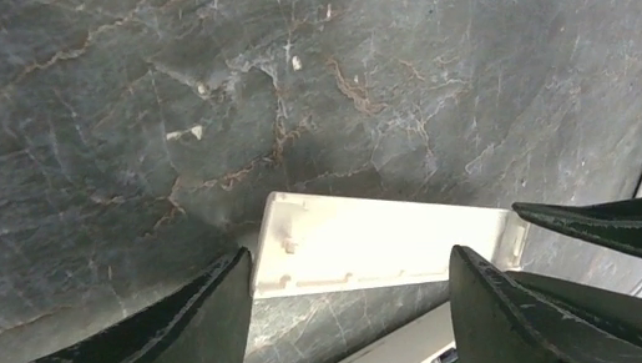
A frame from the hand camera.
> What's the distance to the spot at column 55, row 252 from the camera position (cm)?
I'd estimate 11.6 cm.
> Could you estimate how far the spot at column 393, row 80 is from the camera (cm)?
The depth is 16.6 cm.
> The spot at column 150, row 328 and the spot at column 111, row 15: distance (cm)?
Somewhere around 5.9 cm.
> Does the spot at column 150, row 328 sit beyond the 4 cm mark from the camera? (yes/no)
Yes.
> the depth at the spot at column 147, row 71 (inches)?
It's about 4.5 in away.
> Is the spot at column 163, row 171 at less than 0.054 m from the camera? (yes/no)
No.
